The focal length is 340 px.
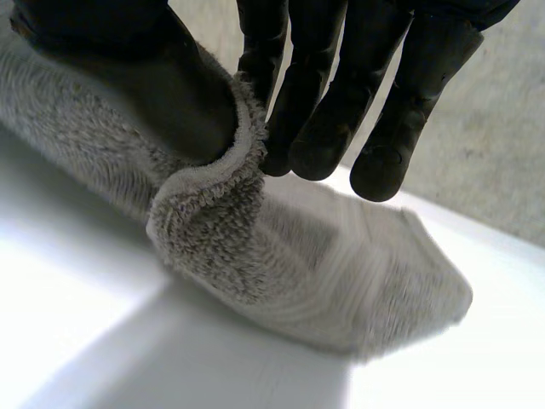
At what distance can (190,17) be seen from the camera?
695mm

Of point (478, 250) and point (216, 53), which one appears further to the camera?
point (216, 53)

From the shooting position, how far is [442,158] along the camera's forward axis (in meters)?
0.61

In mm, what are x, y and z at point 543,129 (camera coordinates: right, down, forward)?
(451, -118, 547)

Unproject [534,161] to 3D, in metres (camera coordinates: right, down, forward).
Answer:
(0.448, -0.068, 0.562)

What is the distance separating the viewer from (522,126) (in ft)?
1.82

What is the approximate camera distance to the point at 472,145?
586 millimetres

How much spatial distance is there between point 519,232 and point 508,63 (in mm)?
290

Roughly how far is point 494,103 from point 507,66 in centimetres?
6.0

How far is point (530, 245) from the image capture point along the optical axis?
22.86 inches

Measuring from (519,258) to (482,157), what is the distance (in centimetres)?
18.2

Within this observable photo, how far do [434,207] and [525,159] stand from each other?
164 mm

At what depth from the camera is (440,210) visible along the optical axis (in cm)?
59.9

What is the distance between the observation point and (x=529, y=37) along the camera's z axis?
20.70 inches

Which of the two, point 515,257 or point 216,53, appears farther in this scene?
point 216,53

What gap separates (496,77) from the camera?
21.71 inches

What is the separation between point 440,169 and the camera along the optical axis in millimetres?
611

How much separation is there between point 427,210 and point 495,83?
0.24 m

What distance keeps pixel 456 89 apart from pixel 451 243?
281 millimetres

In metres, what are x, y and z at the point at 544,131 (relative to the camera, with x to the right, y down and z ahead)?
(0.453, -0.115, 0.547)
